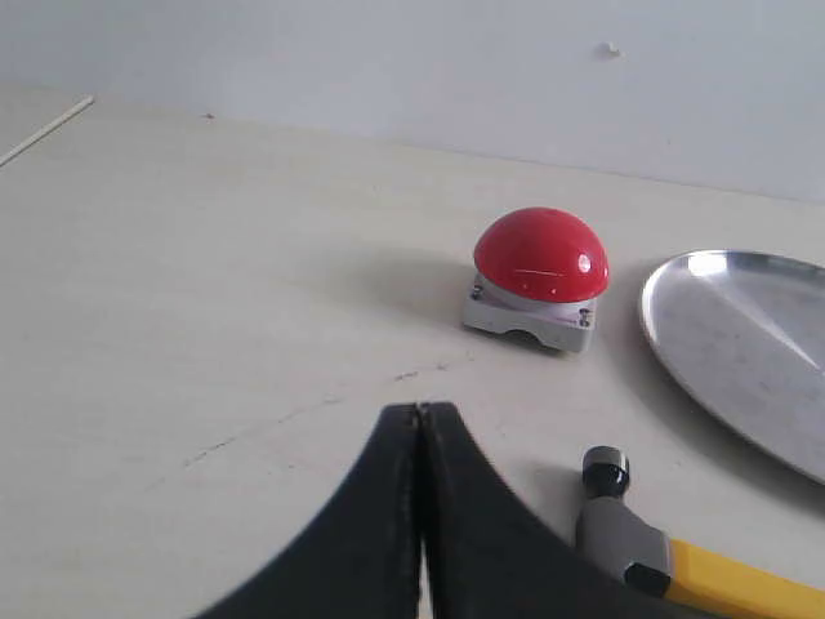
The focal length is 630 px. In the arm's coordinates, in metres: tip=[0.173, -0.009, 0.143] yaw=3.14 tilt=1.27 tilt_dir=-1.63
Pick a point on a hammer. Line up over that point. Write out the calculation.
Hammer: pixel (632, 543)
Going straight down, the gripper lands: below the picture
Gap right in the picture ≈ 0.121 m
Gap up in the picture ≈ 0.074 m
Picture right, in the arm's axes = (cos(yaw), sin(yaw)) = (cos(3.14), sin(3.14)) = (-1.000, 0.002)
Picture up, in the arm's axes = (-sin(yaw), cos(yaw)) = (-0.002, -1.000)
Move = gap right × picture right + gap up × picture up = 0.121 × (-1.000, 0.002) + 0.074 × (-0.002, -1.000) = (-0.121, -0.074) m
Goal = tip + move = (0.173, -0.009) + (-0.121, -0.074) = (0.052, -0.083) m
Length of the move = √((-0.121)² + (-0.074)²) = 0.142 m
Lined up to begin with (within 0.02 m)? 0.142 ≥ 0.02, so no
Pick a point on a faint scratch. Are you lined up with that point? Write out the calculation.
Faint scratch: pixel (330, 402)
Going straight down, the gripper lands: below the picture
Gap right in the picture ≈ -0.016 m
Gap up in the picture ≈ 0.169 m
Picture right, in the arm's axes = (cos(yaw), sin(yaw)) = (cos(3.14), sin(3.14)) = (-1.000, 0.002)
Picture up, in the arm's axes = (-sin(yaw), cos(yaw)) = (-0.002, -1.000)
Move = gap right × picture right + gap up × picture up = -0.016 × (-1.000, 0.002) + 0.169 × (-0.002, -1.000) = (0.016, -0.169) m
Goal = tip + move = (0.173, -0.009) + (0.016, -0.169) = (0.189, -0.178) m
Length of the move = √(0.016² + (-0.169)²) = 0.170 m
Lined up (within 0.02 m)? 0.170 ≥ 0.02, so no
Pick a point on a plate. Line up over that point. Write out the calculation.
Plate: pixel (748, 350)
Going straight down, the gripper lands: below the picture
Gap right in the picture ≈ 0.272 m
Gap up in the picture ≈ 0.252 m
Picture right, in the arm's axes = (cos(yaw), sin(yaw)) = (cos(3.14), sin(3.14)) = (-1.000, 0.002)
Picture up, in the arm's axes = (-sin(yaw), cos(yaw)) = (-0.002, -1.000)
Move = gap right × picture right + gap up × picture up = 0.272 × (-1.000, 0.002) + 0.252 × (-0.002, -1.000) = (-0.273, -0.251) m
Goal = tip + move = (0.173, -0.009) + (-0.273, -0.251) = (-0.100, -0.260) m
Length of the move = √((-0.273)² + (-0.251)²) = 0.371 m
Lined up to begin with (within 0.02 m)? 0.371 ≥ 0.02, so no
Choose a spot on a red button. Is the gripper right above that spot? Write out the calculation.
Red button: pixel (540, 274)
Going straight down, the gripper lands: below the picture
Gap right in the picture ≈ 0.107 m
Gap up in the picture ≈ 0.249 m
Picture right, in the arm's axes = (cos(yaw), sin(yaw)) = (cos(3.14), sin(3.14)) = (-1.000, 0.002)
Picture up, in the arm's axes = (-sin(yaw), cos(yaw)) = (-0.002, -1.000)
Move = gap right × picture right + gap up × picture up = 0.107 × (-1.000, 0.002) + 0.249 × (-0.002, -1.000) = (-0.107, -0.249) m
Goal = tip + move = (0.173, -0.009) + (-0.107, -0.249) = (0.066, -0.258) m
Length of the move = √((-0.107)² + (-0.249)²) = 0.271 m
Lined up (within 0.02 m)? 0.271 ≥ 0.02, so no
